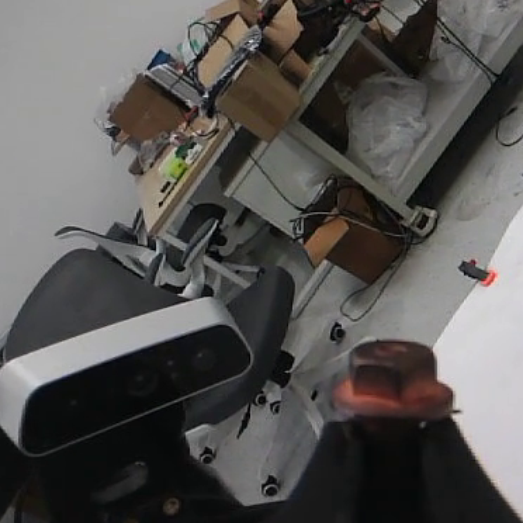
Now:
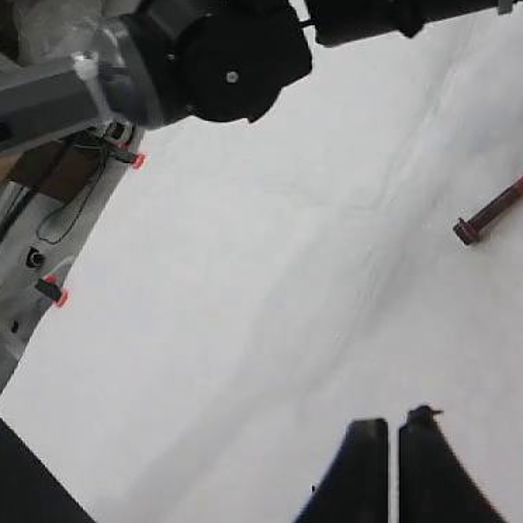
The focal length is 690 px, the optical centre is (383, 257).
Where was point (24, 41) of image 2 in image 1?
[353, 138]
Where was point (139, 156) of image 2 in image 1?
[491, 273]
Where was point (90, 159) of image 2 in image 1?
[395, 244]
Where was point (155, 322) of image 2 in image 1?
[508, 469]
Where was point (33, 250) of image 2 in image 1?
[337, 326]
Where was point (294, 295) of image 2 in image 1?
out of view
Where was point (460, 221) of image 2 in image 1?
out of view
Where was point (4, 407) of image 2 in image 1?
hidden
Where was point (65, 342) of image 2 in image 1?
hidden
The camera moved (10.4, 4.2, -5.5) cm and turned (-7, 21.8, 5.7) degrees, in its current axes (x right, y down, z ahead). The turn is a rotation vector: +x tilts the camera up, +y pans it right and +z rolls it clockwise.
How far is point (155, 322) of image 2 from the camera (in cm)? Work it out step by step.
In image 1: (508, 469)
Lens distortion: small
With the camera's turn undone = (508, 469) rotated by (7, -21.8, -5.7) degrees = (258, 379)
Parallax in x = 258 − 155 = 103 px
Pixels from centre = 258 − 383 = -125 px
Depth = (focal length × move right − pixels from centre × move ahead) ÷ parallax = (690 × 10.4 − (-125) × (-5.5)) ÷ 103 = (7176 − 687.5) ÷ 103 = 6488.5 ÷ 103 = 63.0 cm
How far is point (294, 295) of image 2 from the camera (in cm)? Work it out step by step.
In image 1: out of view, so can't triangulate
Estimated depth ≈ 54.1 cm
